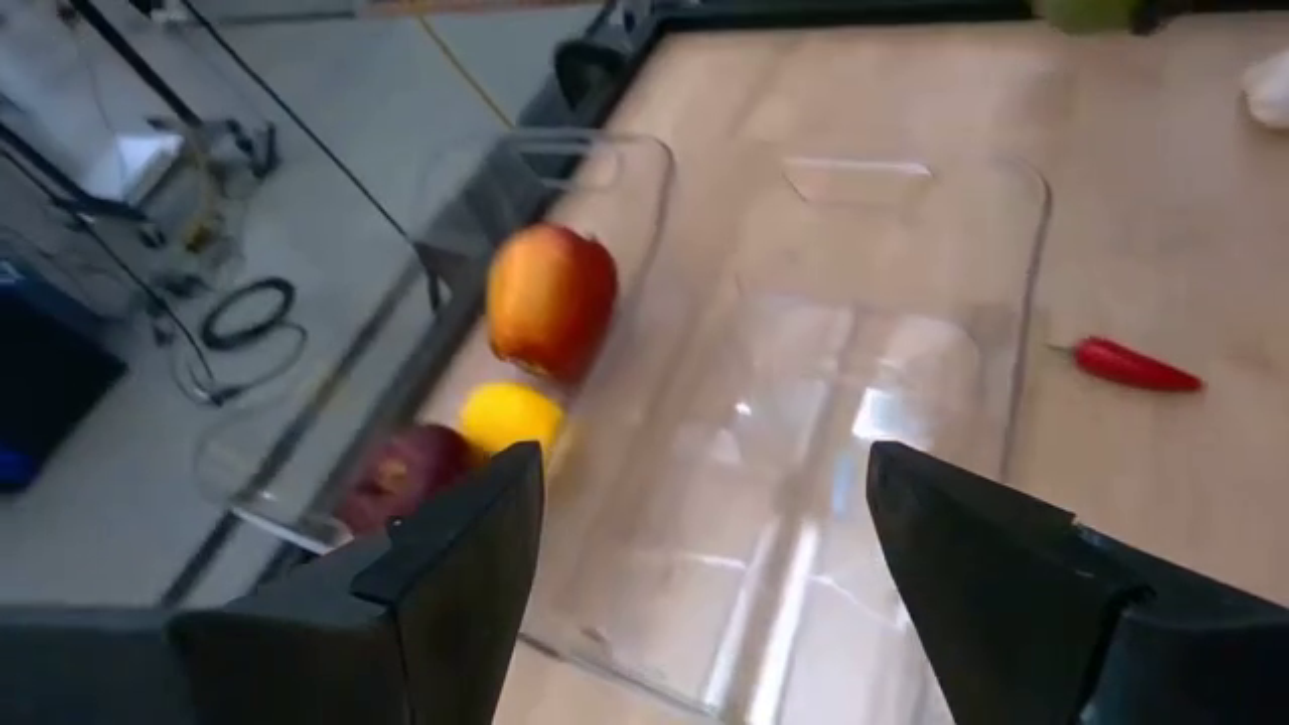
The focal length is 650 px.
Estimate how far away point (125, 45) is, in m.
2.48
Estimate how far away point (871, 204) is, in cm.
43.1
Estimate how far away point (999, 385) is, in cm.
33.3
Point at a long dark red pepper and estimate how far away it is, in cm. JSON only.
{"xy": [1108, 361], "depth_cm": 31.4}
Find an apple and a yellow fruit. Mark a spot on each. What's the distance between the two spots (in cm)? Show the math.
Apple: pixel (552, 274), depth ≈ 36.4 cm
Yellow fruit: pixel (512, 413), depth ≈ 34.3 cm
Difference across the image ≈ 7.8 cm
Depth difference = 36.4 − 34.3 = 2.1 cm
Straight-line distance = √(difference across the image² + depth difference²) = √(7.8² + 2.1²) = 8.1 cm
